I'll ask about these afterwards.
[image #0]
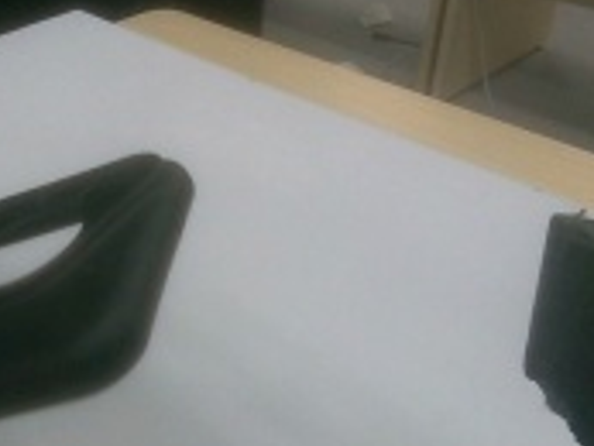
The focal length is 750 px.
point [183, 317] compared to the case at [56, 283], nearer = the case at [56, 283]
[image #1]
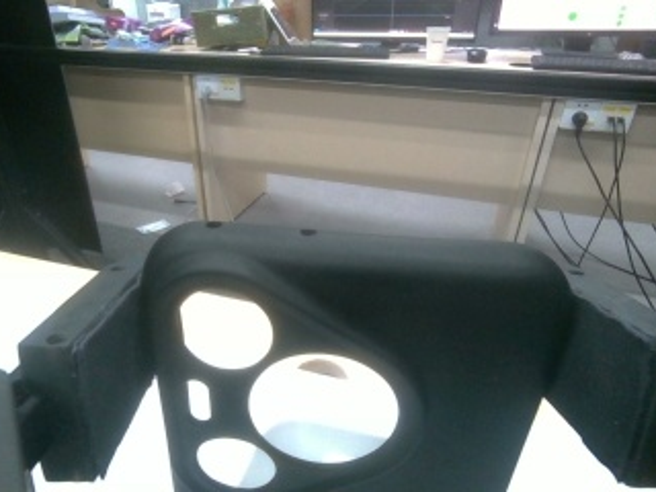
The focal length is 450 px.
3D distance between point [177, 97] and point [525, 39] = 126 centimeters
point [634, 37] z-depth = 156 centimeters
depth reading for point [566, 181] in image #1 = 140 centimeters
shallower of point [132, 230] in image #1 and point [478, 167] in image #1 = point [478, 167] in image #1
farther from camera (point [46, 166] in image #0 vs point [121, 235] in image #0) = point [46, 166] in image #0
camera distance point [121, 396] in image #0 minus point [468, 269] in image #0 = -8 centimeters
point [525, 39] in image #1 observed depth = 161 centimeters
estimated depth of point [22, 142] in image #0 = 43 centimeters
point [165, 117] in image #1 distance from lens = 167 centimeters
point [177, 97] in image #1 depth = 161 centimeters
